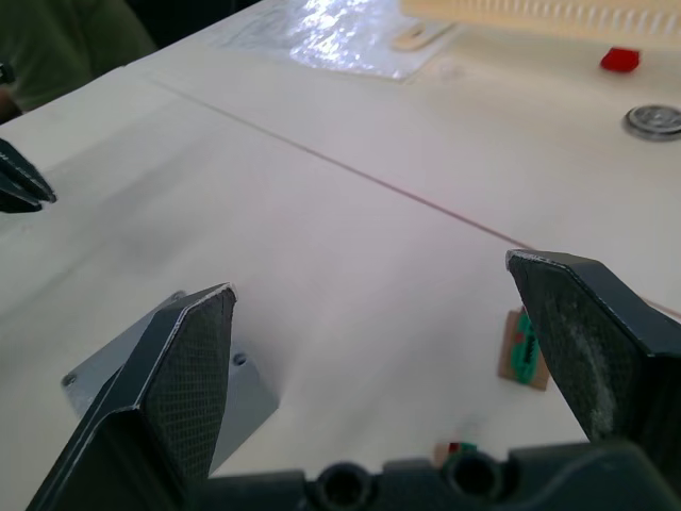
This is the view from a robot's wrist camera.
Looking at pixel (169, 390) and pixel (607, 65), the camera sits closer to pixel (169, 390).
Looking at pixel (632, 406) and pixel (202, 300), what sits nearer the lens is pixel (632, 406).
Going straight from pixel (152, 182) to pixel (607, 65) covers 44.1 centimetres.
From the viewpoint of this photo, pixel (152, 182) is 40.1 centimetres away.
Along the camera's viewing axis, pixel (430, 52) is 47.4 centimetres out.
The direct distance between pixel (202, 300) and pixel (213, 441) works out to 2.7 centimetres.
